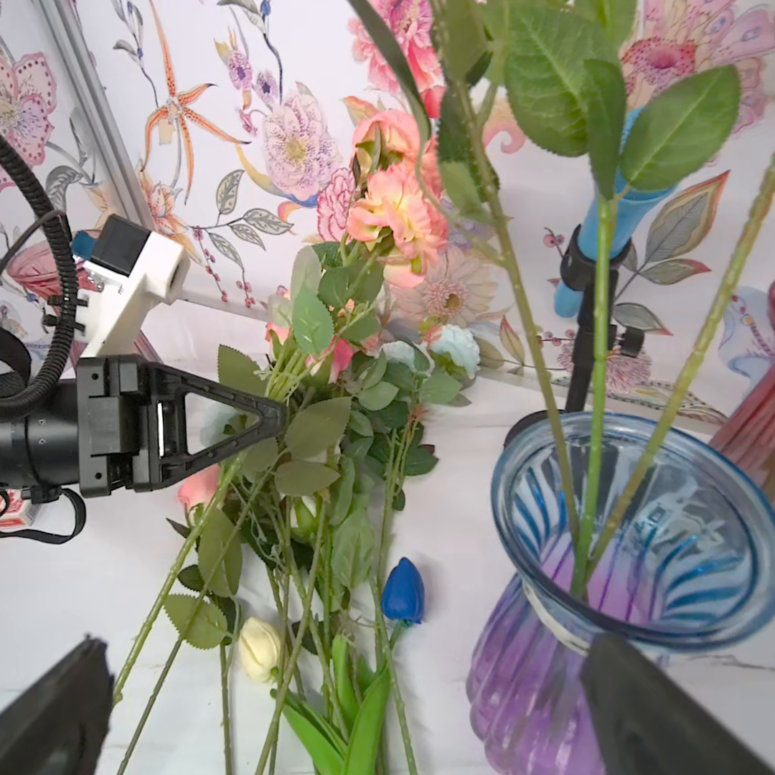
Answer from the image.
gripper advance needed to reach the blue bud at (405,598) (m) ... 0.20
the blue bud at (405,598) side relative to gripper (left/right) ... right
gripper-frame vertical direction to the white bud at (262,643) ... down
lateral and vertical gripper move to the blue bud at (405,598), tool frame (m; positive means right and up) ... [0.04, -0.20]
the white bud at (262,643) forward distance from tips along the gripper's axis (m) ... 0.18
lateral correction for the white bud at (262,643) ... left
